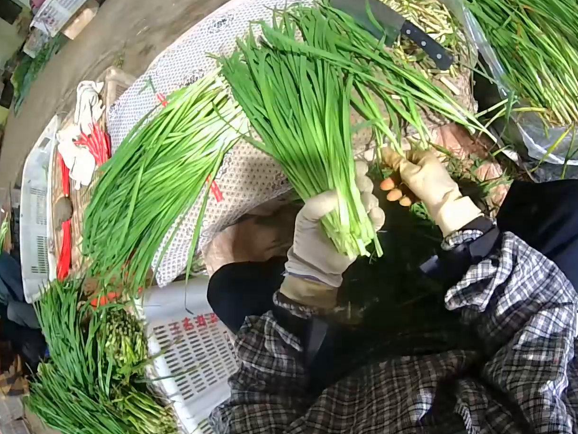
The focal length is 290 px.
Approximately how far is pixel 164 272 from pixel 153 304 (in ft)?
0.430

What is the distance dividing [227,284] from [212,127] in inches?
9.59

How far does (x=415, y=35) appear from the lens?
344mm

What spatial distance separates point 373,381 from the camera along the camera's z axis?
0.890 ft

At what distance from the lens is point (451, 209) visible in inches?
11.79

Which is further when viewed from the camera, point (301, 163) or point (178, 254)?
point (178, 254)

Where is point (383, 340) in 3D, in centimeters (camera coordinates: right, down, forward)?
(13.2, 18.3, 38.5)

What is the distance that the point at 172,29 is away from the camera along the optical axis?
122.1cm

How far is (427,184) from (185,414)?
2.059 ft

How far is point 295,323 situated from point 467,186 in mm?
560

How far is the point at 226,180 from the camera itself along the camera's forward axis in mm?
463

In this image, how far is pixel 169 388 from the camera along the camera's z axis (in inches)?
19.91

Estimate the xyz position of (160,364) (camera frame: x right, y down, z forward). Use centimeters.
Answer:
(-28.8, 30.6, 52.3)

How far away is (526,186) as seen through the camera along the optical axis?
0.409m

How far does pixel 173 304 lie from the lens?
649mm

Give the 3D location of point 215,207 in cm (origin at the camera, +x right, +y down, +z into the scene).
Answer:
(-11.9, -1.5, 46.2)

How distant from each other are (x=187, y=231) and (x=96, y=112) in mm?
498

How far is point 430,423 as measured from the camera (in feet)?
0.612

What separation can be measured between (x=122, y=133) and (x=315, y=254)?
0.552 metres
